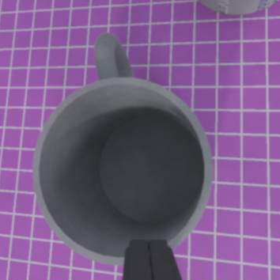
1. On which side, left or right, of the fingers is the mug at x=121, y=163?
Going by the photo, left.
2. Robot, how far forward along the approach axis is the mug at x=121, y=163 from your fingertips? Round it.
0.11 metres more.
